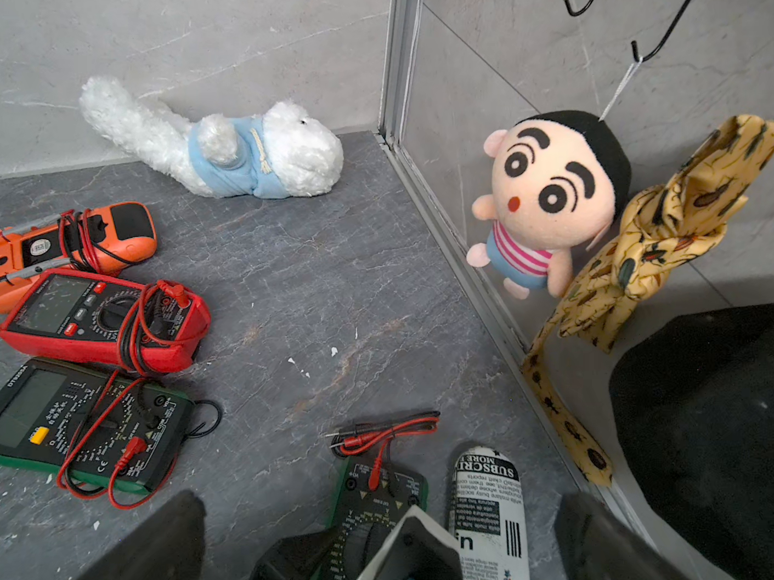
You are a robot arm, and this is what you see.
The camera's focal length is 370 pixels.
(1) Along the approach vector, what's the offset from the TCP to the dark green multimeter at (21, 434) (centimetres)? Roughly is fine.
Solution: About 16 cm
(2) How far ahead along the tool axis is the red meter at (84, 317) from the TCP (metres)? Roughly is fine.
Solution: About 0.24 m
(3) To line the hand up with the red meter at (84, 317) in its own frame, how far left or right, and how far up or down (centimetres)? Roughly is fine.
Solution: Left by 29 cm / down by 9 cm
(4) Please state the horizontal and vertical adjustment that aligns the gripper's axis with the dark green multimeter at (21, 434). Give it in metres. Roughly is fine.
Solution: Left by 0.31 m / down by 0.15 m
